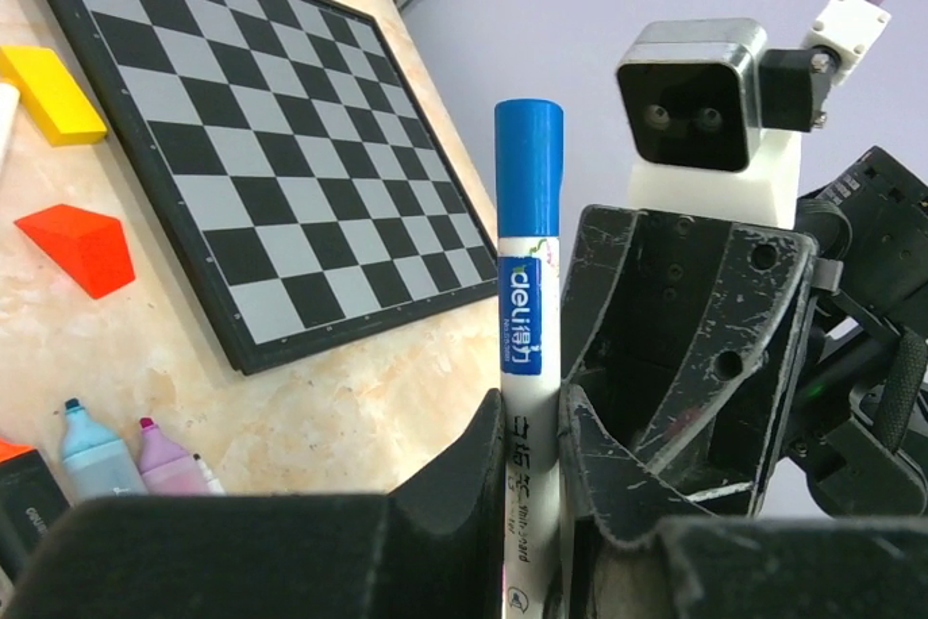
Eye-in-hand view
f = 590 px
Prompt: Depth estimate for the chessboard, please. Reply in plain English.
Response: Looks like 40 cm.

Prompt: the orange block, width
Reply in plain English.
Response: Approximately 3 cm.

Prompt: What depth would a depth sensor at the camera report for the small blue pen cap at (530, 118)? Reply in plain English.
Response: About 13 cm from the camera.

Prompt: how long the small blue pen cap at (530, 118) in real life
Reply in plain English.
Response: About 3 cm.

